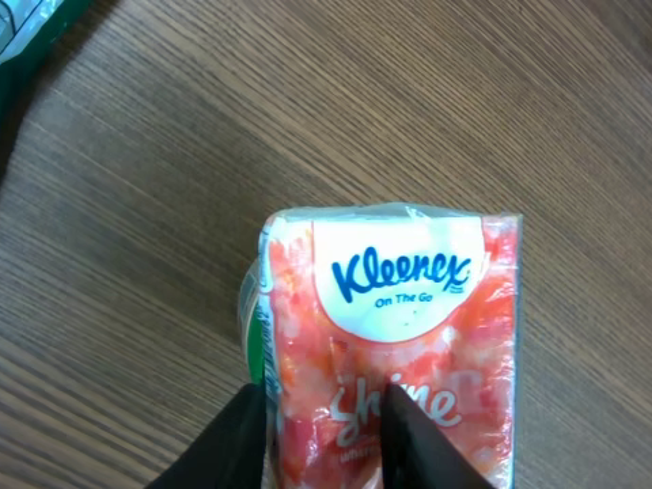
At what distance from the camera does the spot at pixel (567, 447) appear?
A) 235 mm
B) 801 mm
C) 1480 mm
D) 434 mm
A
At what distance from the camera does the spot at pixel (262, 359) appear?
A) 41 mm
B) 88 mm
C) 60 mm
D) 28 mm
B
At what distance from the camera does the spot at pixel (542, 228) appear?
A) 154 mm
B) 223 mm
B
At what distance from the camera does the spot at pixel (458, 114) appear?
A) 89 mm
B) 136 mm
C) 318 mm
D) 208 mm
D
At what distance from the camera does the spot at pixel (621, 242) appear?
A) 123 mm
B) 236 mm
B
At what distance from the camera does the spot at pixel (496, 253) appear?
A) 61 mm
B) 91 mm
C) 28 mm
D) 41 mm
B
